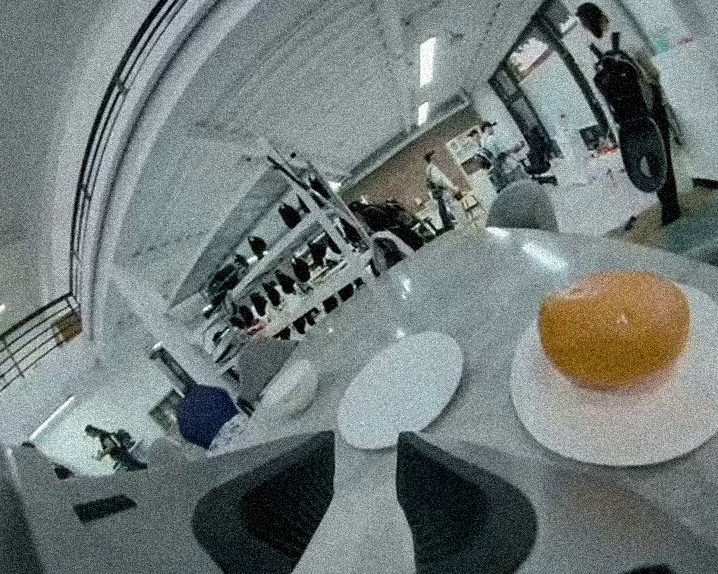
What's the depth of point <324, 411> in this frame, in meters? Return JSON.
{"result_m": 0.3}
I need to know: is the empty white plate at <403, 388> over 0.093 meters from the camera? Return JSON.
{"result": true}
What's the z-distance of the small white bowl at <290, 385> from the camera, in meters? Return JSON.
{"result_m": 0.3}
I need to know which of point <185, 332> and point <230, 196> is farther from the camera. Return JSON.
{"result": "point <230, 196>"}
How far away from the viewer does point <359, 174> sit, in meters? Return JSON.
{"result_m": 5.0}
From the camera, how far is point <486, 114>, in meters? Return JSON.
{"result_m": 4.0}
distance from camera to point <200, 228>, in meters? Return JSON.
{"result_m": 3.4}
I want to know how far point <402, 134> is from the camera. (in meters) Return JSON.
{"result_m": 4.6}
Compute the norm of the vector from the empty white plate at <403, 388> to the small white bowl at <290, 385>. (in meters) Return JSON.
{"result_m": 0.2}
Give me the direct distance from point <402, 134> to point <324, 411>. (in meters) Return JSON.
{"result_m": 5.6}
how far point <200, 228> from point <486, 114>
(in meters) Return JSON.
{"result_m": 5.8}
